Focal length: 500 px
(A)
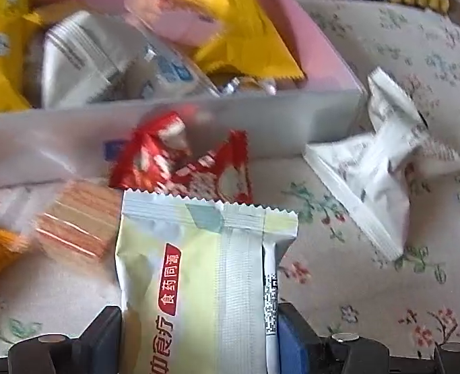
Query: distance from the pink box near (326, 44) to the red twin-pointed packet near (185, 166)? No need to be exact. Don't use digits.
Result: One hundred thirty-one millimetres
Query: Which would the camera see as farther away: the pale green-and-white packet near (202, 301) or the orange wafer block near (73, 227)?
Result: The orange wafer block
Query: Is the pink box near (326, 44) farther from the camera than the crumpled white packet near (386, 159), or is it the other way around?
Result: The pink box
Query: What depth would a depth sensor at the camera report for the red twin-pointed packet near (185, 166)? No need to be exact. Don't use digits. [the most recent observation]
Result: Two hundred twenty-three millimetres
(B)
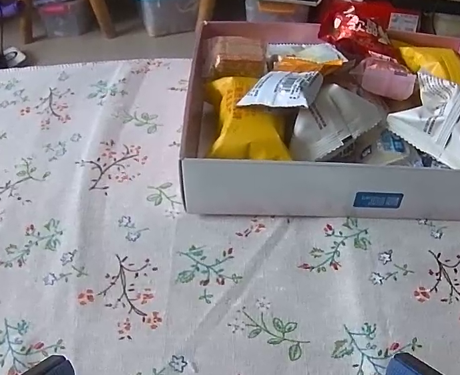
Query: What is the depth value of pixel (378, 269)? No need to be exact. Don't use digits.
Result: Two hundred ninety millimetres
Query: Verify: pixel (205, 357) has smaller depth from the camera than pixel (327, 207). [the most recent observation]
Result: Yes
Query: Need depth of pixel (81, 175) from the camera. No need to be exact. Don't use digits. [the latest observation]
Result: Three hundred fifty-six millimetres
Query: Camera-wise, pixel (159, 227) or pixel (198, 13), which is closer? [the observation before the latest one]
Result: Pixel (159, 227)
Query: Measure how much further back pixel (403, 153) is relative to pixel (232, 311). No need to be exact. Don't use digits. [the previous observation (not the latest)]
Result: Ninety-four millimetres
